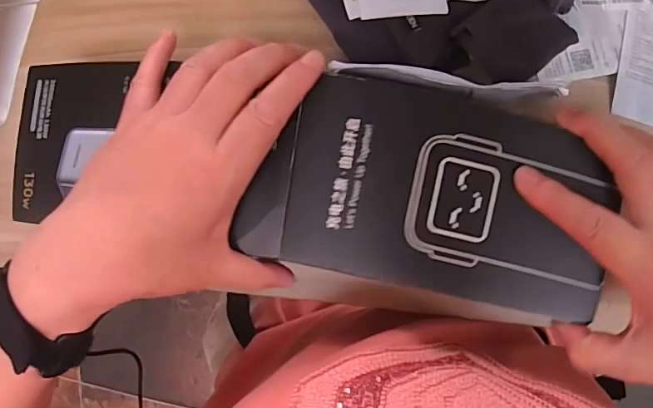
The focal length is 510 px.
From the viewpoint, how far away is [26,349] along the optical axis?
0.671 ft

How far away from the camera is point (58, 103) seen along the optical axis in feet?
0.914

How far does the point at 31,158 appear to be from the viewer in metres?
0.281

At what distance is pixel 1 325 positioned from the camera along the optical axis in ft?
0.682

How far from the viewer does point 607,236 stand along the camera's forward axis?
0.207 meters

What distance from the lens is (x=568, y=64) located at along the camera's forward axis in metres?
0.289

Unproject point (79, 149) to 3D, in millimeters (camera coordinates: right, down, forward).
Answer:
(-143, -37, 274)

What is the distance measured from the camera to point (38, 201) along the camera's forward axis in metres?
0.282

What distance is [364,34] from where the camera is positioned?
0.290m

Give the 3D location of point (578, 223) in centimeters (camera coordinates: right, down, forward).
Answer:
(11.5, 0.5, 21.5)

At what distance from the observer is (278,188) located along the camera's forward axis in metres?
0.259

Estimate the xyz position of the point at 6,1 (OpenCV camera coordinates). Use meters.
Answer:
(-0.250, -0.176, 0.330)
